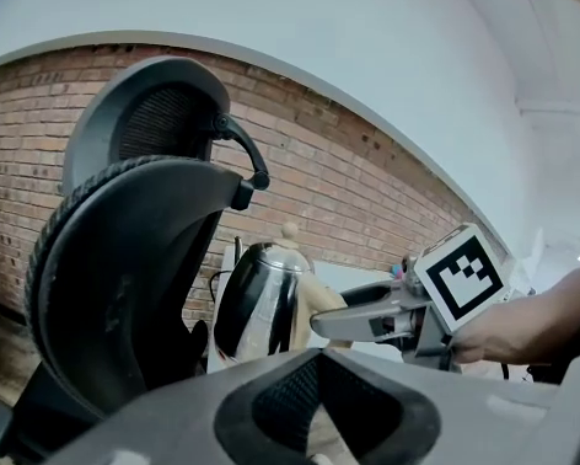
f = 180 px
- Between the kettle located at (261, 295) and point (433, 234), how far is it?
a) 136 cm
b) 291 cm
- a)
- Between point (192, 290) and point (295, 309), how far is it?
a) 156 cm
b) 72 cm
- b)
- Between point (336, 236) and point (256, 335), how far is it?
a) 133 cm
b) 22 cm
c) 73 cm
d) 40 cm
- c)
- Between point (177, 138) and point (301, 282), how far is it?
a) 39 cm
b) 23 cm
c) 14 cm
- b)
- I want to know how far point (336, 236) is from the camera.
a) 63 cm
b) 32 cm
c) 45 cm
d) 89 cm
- d)
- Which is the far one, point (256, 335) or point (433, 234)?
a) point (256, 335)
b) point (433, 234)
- b)
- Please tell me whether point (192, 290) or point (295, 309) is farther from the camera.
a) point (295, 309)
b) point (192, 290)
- b)
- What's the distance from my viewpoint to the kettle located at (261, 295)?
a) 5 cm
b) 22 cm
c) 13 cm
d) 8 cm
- b)
